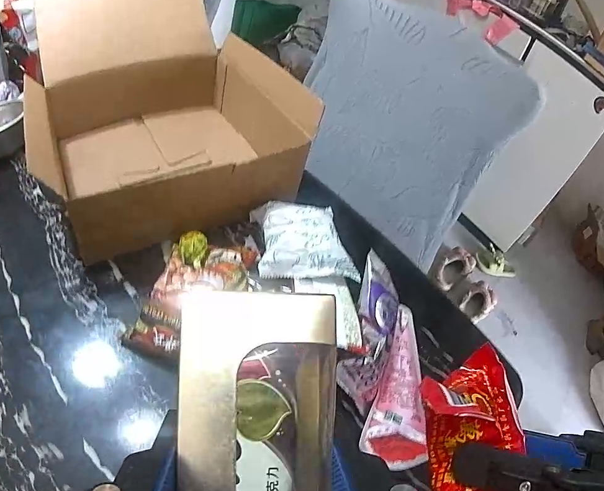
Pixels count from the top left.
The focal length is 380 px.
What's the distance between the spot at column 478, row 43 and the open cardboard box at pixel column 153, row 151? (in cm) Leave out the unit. 60.5
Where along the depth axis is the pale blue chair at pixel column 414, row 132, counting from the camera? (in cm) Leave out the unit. 66.4
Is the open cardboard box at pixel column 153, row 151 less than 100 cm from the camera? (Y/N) Y.
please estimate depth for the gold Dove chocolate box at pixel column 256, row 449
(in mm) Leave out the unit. 86
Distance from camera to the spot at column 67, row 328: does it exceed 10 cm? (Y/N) Y.
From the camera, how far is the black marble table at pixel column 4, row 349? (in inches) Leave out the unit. 9.4
